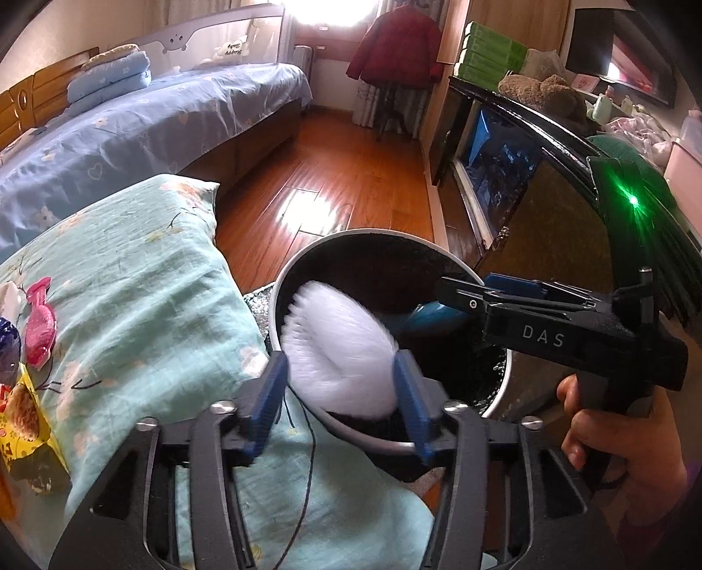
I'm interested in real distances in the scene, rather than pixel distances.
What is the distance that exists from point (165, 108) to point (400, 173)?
1.250 m

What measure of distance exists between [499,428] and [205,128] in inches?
34.74

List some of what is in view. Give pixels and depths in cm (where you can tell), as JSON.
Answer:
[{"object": "green indicator light", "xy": [632, 201]}, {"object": "pale green floral cover", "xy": [144, 284], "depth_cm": 15.7}]

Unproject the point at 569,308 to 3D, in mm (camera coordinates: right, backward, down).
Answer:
(119, -101, 10)

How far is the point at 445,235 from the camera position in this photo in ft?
2.790

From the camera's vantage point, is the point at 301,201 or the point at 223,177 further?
the point at 301,201

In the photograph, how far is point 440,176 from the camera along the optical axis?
101.7cm

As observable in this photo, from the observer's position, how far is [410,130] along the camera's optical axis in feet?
6.205

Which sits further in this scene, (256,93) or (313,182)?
(313,182)

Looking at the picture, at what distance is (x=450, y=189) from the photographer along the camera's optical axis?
2.882ft

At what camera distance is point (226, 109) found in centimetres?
69.1

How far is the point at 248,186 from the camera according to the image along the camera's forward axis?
1.099 m

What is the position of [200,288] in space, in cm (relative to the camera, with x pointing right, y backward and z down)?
(-9.1, -16.4, 0.0)

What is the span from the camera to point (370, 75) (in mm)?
1490

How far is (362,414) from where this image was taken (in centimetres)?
13.2

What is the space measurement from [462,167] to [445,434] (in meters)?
1.004

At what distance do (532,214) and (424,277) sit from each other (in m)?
0.269

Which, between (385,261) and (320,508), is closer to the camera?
(320,508)
